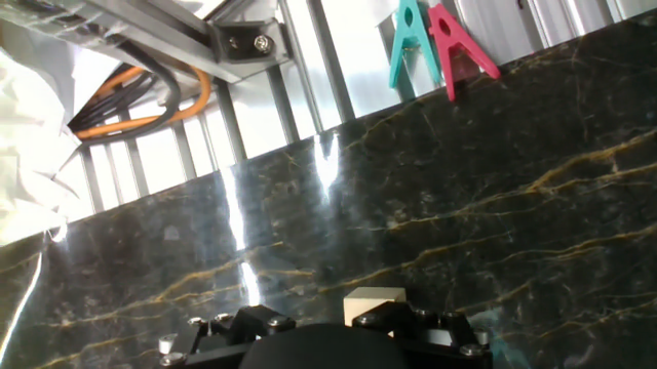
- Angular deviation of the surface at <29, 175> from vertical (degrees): 89
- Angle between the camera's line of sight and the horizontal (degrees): 81
